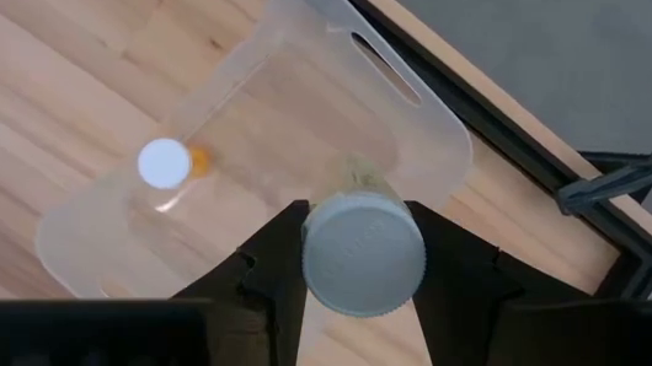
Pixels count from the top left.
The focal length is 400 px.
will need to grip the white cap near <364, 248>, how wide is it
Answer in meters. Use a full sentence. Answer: A grasp on the white cap near <364, 248> requires a jaw opening of about 0.025m.
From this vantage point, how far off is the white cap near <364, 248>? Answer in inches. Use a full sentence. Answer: Looking through the camera, the white cap near <364, 248> is about 3.2in away.
